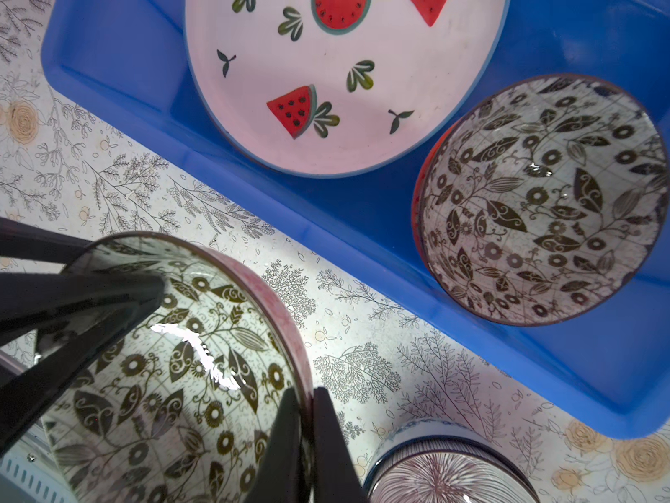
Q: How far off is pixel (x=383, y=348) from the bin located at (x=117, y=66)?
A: about 281 mm
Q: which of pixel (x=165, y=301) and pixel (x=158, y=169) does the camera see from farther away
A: pixel (x=158, y=169)
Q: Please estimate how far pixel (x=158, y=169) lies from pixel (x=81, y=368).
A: about 200 mm
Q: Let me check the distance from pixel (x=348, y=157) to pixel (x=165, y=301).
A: about 138 mm
